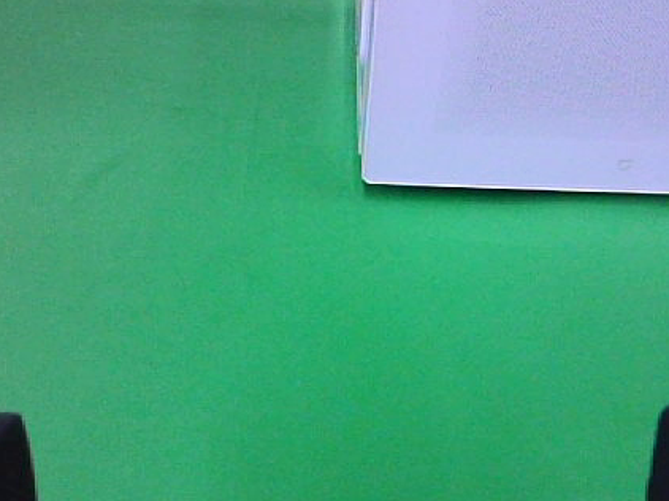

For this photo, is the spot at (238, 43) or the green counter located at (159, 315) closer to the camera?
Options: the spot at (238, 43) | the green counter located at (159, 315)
the green counter located at (159, 315)
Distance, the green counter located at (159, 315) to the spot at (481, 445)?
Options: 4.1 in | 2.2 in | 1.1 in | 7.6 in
7.6 in
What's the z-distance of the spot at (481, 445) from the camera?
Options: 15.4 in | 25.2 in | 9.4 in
15.4 in
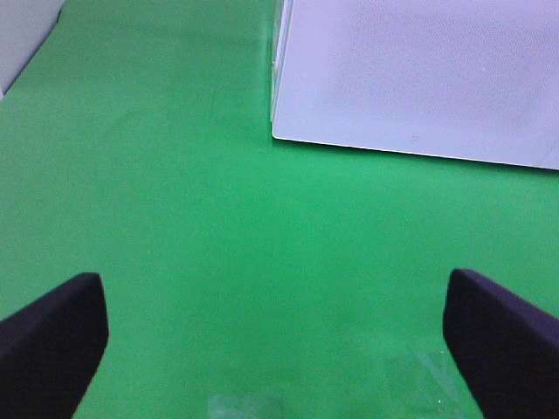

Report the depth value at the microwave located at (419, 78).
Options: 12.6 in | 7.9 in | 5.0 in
12.6 in
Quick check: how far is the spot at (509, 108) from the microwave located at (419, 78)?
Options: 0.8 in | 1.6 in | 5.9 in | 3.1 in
3.1 in
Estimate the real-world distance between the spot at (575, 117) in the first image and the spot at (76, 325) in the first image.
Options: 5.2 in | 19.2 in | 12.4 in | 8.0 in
12.4 in
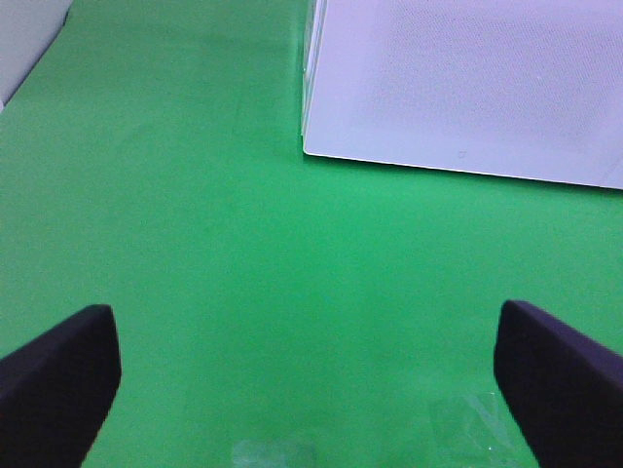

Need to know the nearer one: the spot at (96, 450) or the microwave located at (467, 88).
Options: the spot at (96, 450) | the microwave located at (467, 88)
the spot at (96, 450)
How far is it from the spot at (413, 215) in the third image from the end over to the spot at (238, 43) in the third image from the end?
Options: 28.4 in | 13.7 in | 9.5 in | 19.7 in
9.5 in
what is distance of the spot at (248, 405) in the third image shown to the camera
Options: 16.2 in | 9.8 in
9.8 in
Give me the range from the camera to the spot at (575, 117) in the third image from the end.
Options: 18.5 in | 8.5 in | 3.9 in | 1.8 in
18.5 in
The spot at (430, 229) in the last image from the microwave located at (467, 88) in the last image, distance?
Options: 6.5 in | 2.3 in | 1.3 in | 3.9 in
3.9 in
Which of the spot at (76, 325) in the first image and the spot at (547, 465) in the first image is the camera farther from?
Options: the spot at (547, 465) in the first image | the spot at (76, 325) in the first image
the spot at (76, 325) in the first image
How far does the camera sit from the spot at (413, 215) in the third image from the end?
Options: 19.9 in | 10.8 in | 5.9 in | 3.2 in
19.9 in
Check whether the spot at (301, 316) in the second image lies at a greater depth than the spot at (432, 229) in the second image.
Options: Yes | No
No
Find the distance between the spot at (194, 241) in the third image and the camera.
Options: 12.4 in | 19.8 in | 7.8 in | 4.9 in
12.4 in
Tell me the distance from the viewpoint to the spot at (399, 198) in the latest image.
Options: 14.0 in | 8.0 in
14.0 in
